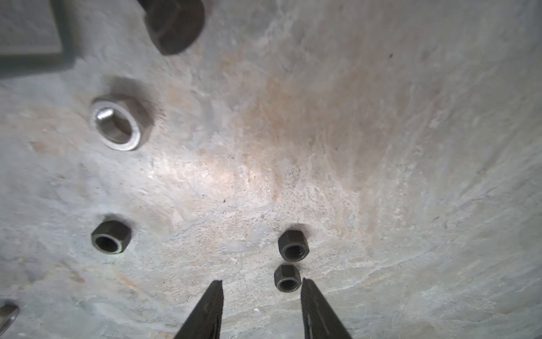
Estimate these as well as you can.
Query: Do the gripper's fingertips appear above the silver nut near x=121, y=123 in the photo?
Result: no
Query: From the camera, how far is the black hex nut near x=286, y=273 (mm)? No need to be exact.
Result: approximately 161 mm
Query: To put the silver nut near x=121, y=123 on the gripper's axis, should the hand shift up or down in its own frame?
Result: up
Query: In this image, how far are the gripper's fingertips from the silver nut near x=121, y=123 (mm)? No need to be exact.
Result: approximately 111 mm
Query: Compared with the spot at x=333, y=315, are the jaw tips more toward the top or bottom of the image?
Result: top
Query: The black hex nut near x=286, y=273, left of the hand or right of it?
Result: right
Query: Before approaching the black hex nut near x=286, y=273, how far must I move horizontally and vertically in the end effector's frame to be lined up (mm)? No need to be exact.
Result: right: 23 mm and down: 49 mm
